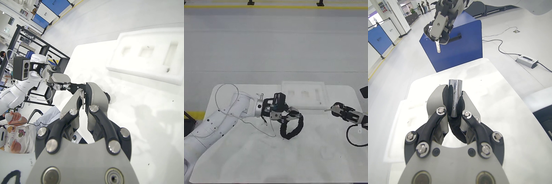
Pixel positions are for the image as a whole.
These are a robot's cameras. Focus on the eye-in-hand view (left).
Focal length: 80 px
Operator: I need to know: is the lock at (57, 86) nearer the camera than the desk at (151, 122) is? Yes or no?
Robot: Yes.
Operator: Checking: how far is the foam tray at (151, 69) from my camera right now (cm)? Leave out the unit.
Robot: 31.4
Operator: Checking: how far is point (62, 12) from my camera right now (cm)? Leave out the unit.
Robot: 337.6
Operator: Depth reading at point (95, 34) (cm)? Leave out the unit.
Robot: 155.9
